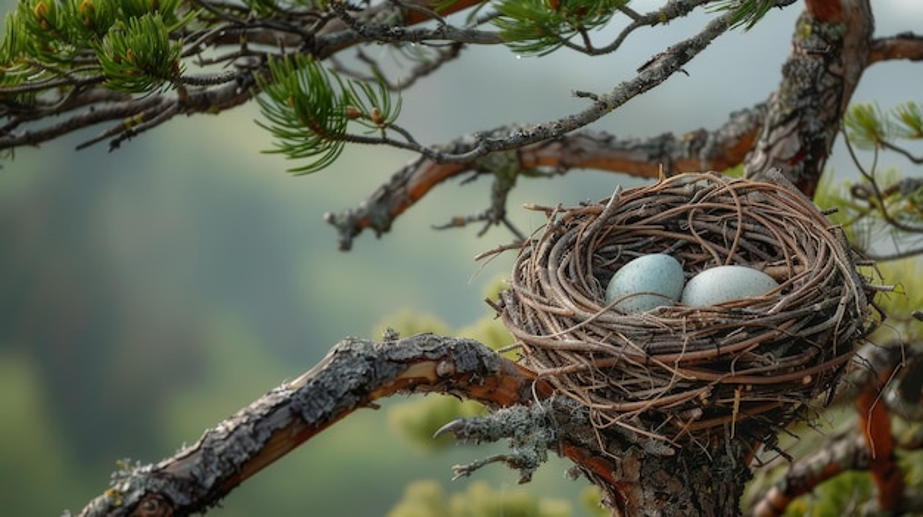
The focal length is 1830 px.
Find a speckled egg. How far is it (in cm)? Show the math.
Location: (726, 286)
Opposite edges: (683, 292), (774, 280)
Apparent size = √((774 − 683)² + (292 − 280)²) = 92 px
True size ≈ 3.1 cm
Distance = focal length × true size ÷ apparent size = 1830 × 3.1 ÷ 92 = 61.7 cm
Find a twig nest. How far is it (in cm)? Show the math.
Location: (678, 338)
Opposite edges: (499, 308), (867, 308)
Apparent size = 867 − 499 = 368 px
True size ≈ 11.7 cm
Distance = focal length × true size ÷ apparent size = 1830 × 11.7 ÷ 368 = 58.2 cm
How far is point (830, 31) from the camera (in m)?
0.758
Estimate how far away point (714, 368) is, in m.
0.570
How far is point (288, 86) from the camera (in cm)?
56.3
